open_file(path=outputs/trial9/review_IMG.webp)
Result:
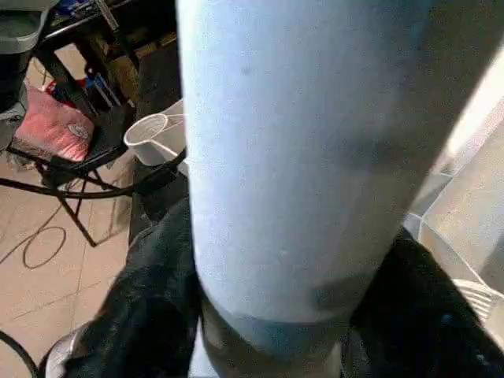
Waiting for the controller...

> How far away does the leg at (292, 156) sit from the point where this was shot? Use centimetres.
4.6
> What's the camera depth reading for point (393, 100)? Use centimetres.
4.1
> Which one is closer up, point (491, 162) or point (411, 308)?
point (411, 308)
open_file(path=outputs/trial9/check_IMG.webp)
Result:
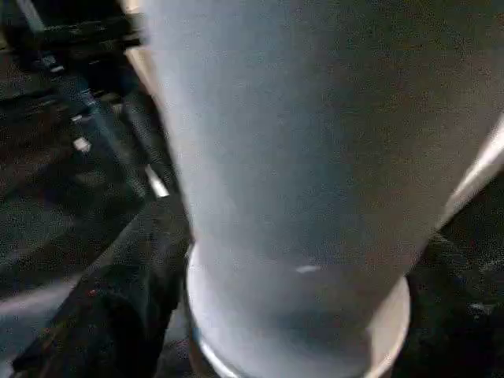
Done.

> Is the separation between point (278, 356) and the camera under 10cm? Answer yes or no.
Yes.
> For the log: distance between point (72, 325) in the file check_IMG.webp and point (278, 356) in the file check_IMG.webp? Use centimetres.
4.5
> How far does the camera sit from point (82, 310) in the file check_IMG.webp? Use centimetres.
6.3
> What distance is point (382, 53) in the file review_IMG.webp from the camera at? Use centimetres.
3.7
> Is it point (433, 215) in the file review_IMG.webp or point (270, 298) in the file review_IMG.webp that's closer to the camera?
point (270, 298) in the file review_IMG.webp
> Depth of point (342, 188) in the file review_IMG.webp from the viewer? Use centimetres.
4.8
